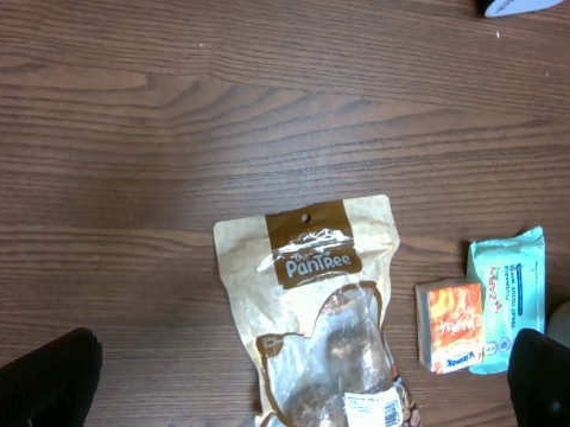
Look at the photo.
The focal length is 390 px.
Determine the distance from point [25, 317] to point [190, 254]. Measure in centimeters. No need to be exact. about 13cm
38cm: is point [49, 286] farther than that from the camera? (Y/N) N
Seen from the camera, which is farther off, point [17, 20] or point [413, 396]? point [413, 396]
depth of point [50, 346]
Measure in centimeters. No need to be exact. about 8cm
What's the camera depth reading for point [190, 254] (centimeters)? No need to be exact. about 32cm
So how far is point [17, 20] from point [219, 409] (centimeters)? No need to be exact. about 34cm
